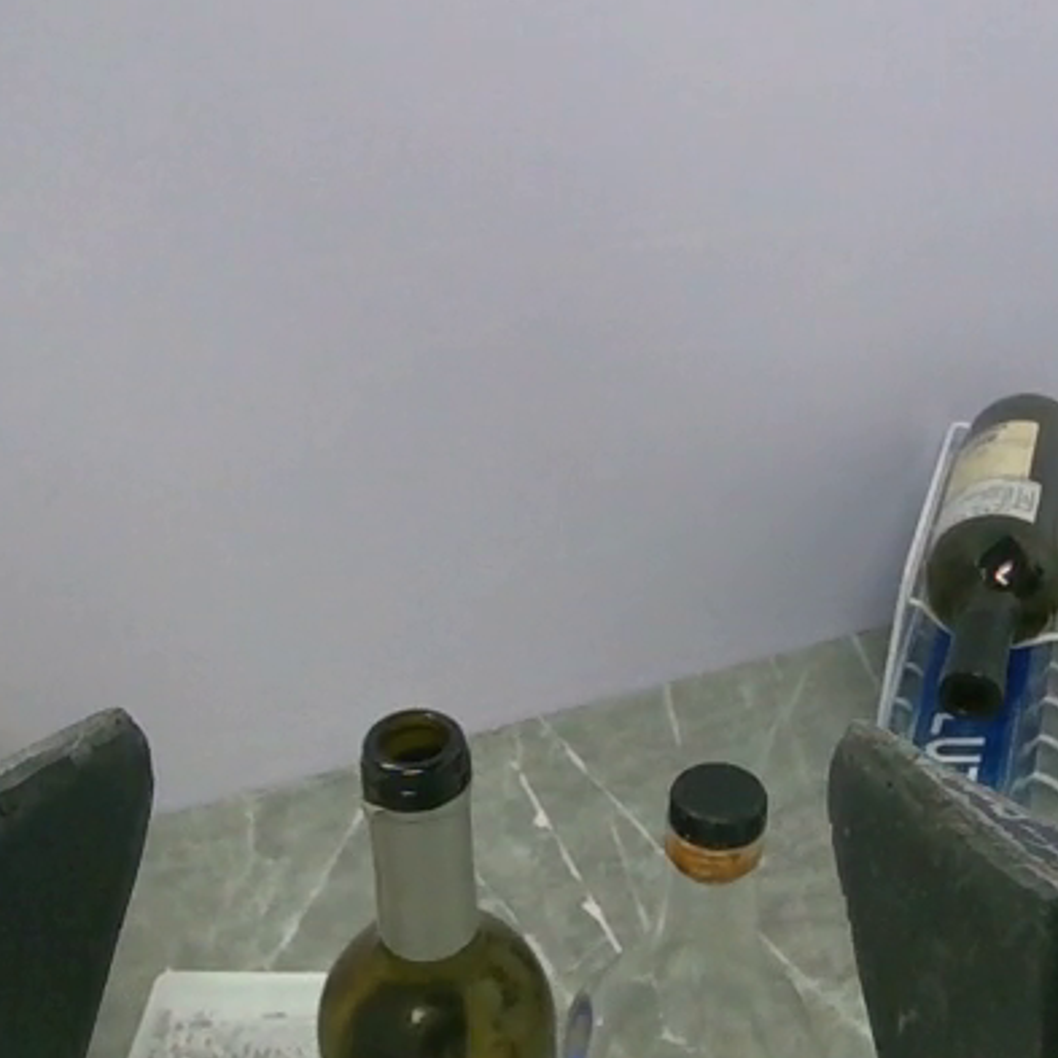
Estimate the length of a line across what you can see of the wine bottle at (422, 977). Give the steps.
True size ≈ 6.6 cm
Endpoints: (329, 977), (545, 977)
Apparent size = 545 - 329 = 216 px
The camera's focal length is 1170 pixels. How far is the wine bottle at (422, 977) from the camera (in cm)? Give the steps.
Distance = focal length · true size / apparent size = 1170 · 6.6 / 216 = 35.8 cm
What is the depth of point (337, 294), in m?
0.59
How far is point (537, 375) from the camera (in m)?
0.65
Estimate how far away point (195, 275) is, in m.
0.56
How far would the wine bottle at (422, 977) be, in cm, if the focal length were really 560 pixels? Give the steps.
Distance = focal length · true size / apparent size = 560 · 6.6 / 216 = 17.1 cm
